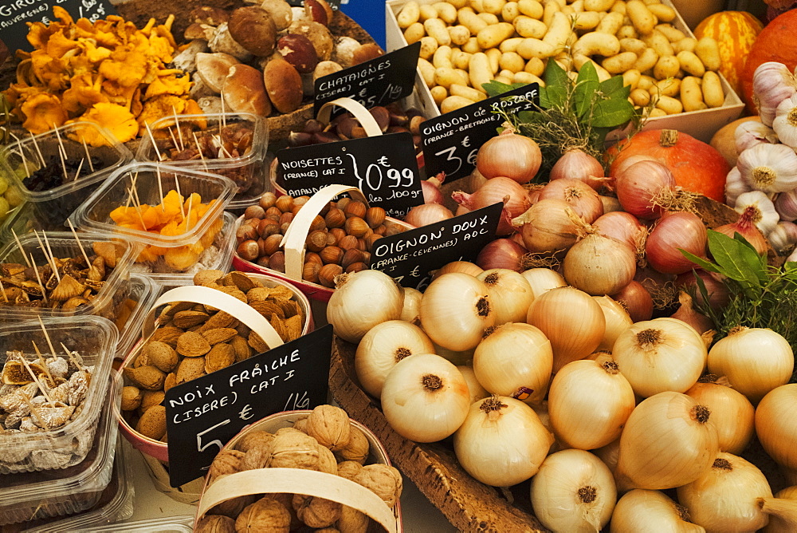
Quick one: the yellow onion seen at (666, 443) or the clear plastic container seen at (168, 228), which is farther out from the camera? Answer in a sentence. Between the clear plastic container seen at (168, 228) and the yellow onion seen at (666, 443), the more distant from the lens is the clear plastic container.
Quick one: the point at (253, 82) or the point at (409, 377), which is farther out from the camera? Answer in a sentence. Between the point at (409, 377) and the point at (253, 82), the more distant from the lens is the point at (253, 82).
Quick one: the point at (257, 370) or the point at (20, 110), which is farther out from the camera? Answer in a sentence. Between the point at (20, 110) and the point at (257, 370), the more distant from the lens is the point at (20, 110).
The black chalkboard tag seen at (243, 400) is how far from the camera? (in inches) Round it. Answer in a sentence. In this image, the depth of the black chalkboard tag seen at (243, 400) is roughly 27 in.
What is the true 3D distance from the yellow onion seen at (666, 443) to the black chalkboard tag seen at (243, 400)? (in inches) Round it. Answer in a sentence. The straight-line distance between the yellow onion seen at (666, 443) and the black chalkboard tag seen at (243, 400) is 13 in.
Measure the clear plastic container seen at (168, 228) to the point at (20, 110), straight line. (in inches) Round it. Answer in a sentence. Going straight from the clear plastic container seen at (168, 228) to the point at (20, 110) covers 13 in.
